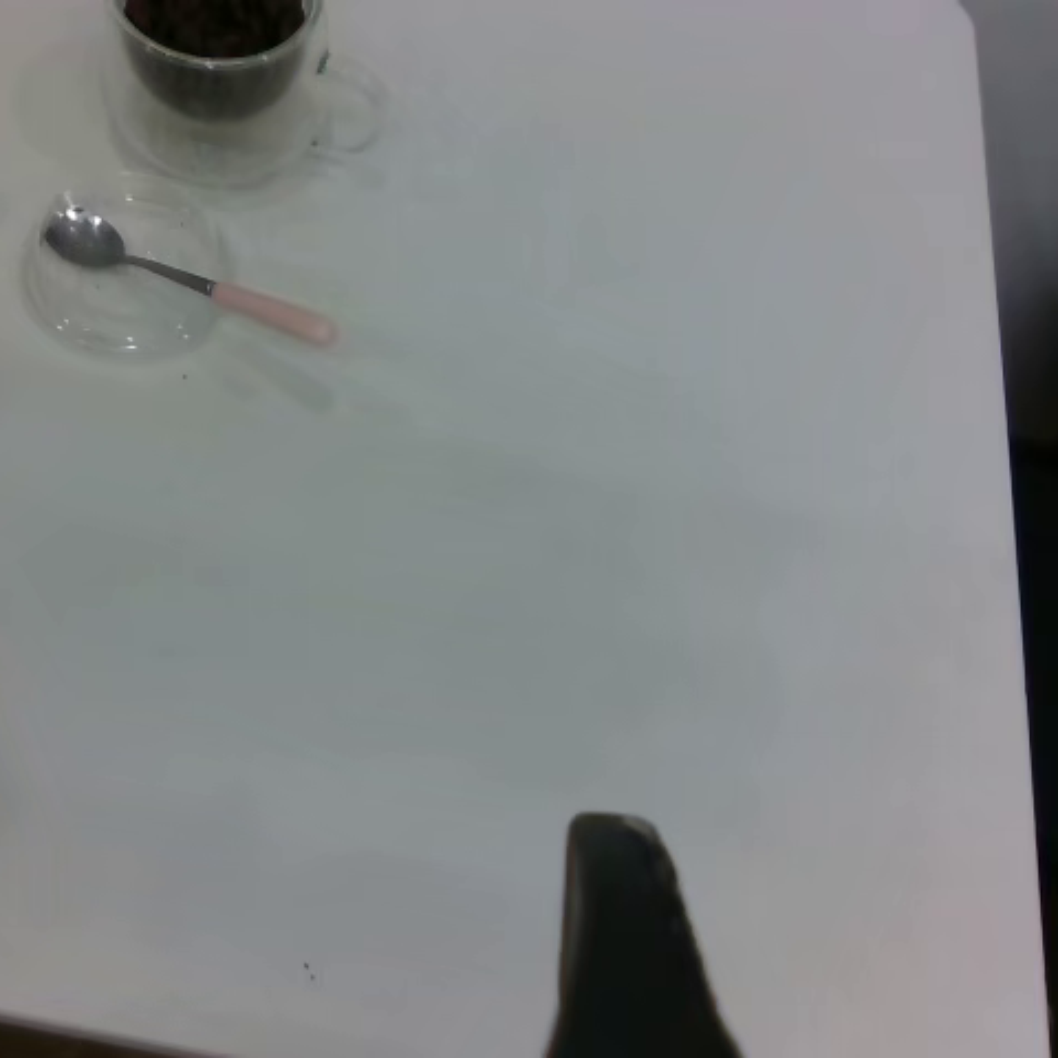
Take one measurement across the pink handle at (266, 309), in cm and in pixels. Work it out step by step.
Physical span ~ 5.6 cm
Edge pixels: (214, 289), (335, 337)
Span in the image = sqrt((335 - 214)**2 + (337 - 289)**2) = 130 px
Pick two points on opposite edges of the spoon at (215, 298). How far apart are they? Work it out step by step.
Physical span ~ 12.7 cm
Edge pixels: (49, 223), (320, 345)
Span in the image = sqrt((320 - 49)**2 + (345 - 223)**2) = 297 px
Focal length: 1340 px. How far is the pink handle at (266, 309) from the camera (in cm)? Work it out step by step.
Distance from the camera = focal length * physical span / span in the image = 1340 * 5.6 / 130 = 57.7 cm
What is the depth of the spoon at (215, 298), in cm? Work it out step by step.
Distance from the camera = focal length * physical span / span in the image = 1340 * 12.7 / 297 = 57.3 cm
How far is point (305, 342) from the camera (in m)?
0.563
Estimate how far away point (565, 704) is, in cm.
49.7
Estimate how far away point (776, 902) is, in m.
0.470
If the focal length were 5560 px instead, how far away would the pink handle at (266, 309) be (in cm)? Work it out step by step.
Distance from the camera = focal length * physical span / span in the image = 5560 * 5.6 / 130 = 239.5 cm
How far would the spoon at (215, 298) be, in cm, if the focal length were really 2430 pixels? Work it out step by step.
Distance from the camera = focal length * physical span / span in the image = 2430 * 12.7 / 297 = 103.9 cm
